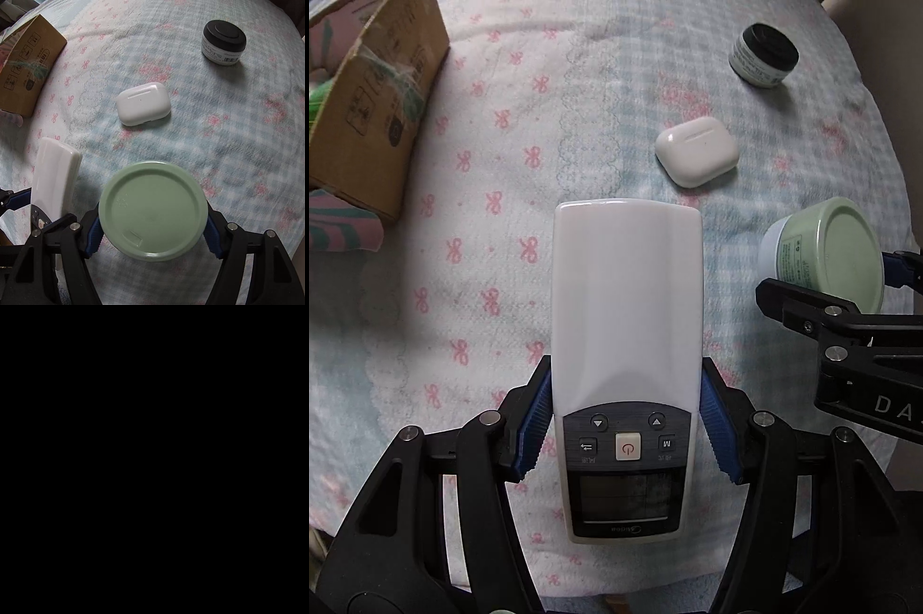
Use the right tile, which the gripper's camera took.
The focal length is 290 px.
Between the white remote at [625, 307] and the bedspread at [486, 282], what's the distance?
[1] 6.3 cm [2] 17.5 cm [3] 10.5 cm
[3]

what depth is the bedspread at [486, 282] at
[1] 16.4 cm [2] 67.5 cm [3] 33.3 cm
[1]

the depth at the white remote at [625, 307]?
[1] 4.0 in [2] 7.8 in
[1]

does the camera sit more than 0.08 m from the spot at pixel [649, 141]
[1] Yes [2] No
[1]

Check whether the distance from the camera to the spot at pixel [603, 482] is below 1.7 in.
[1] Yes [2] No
[2]

